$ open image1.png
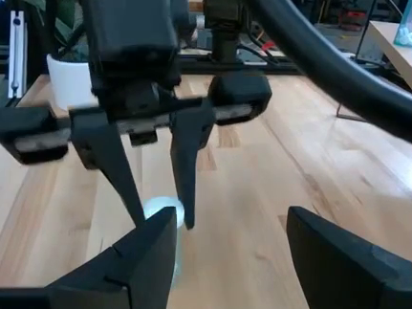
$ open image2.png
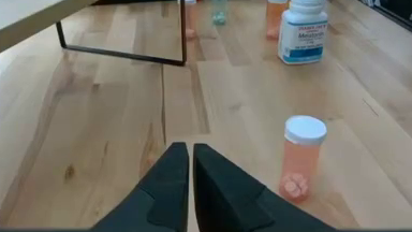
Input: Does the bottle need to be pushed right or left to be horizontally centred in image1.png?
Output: left
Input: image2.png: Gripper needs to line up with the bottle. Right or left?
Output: right
